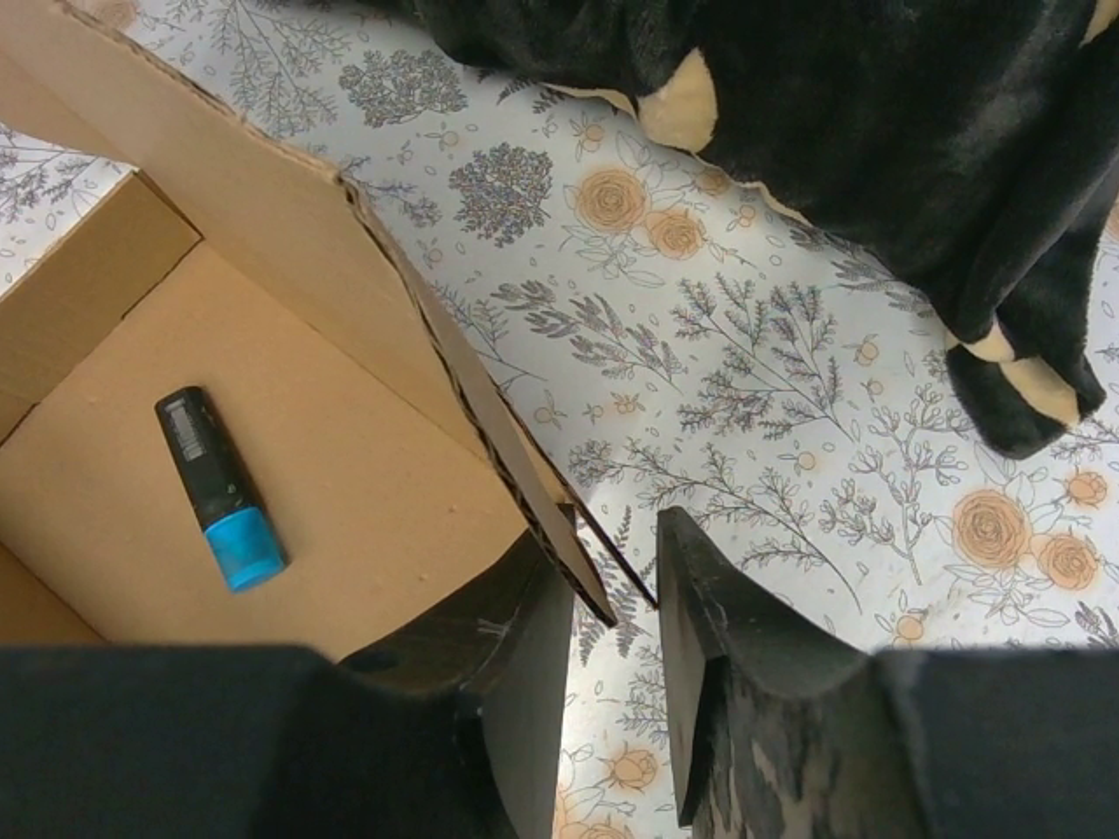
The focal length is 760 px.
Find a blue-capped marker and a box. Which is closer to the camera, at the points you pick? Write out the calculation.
Blue-capped marker: at (217, 485), depth: about 35.4 cm
Box: at (233, 284), depth: about 39.7 cm
Comparison: 35.4 < 39.7
Closer to the camera: blue-capped marker
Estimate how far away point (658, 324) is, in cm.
39.9
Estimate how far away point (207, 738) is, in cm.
3.1
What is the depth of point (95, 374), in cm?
38.4
